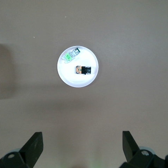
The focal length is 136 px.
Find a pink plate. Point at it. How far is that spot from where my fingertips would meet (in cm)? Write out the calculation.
Where the fingertips would meet: at (82, 133), depth ≈ 16.4 cm
Pink plate: at (80, 81), depth ≈ 62.9 cm
Forward = object depth − fingertip depth = 62.9 − 16.4 = 46.5 cm
Right of the fingertips ≈ -4.1 cm
Down from the fingertips ≈ -7.5 cm
Straight-line distance = √(forward² + right² + down²) = √(46.5² + (-4.1)² + (-7.5)²) = 47.3 cm
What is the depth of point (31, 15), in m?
0.588
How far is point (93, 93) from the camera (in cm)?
64.2
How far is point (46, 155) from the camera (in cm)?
69.0
